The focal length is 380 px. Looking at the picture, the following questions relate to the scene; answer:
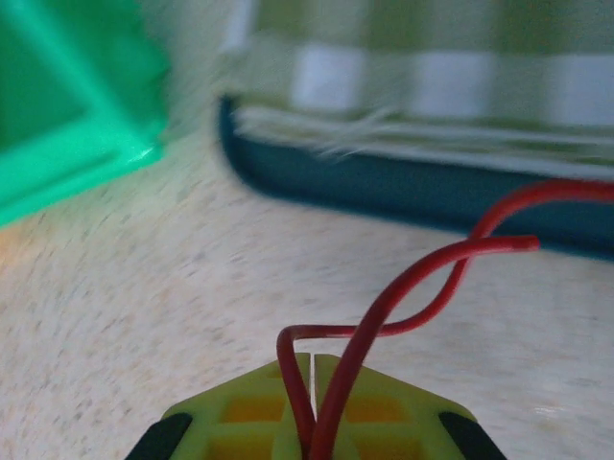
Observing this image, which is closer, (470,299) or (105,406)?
(470,299)

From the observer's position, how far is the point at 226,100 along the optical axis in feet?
0.529

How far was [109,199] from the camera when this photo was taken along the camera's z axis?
19.5 cm

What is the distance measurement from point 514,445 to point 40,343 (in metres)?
0.233

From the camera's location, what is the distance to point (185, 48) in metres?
0.186

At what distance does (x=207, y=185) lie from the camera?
17.9 cm

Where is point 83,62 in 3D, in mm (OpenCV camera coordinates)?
(-76, -58, 127)

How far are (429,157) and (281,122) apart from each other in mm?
59

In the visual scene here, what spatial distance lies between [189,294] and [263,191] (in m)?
0.064

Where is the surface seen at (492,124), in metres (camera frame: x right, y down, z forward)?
(0.066, -0.040, 0.135)

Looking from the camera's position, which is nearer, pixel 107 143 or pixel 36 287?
pixel 107 143

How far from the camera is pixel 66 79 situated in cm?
13.0

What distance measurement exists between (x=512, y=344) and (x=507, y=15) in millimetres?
121

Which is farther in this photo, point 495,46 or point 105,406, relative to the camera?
point 105,406

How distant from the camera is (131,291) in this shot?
188mm

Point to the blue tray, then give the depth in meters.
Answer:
(384, 187), 0.148 meters

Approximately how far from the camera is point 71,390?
0.196m

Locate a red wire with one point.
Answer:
[408,276]

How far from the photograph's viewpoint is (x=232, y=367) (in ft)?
0.559
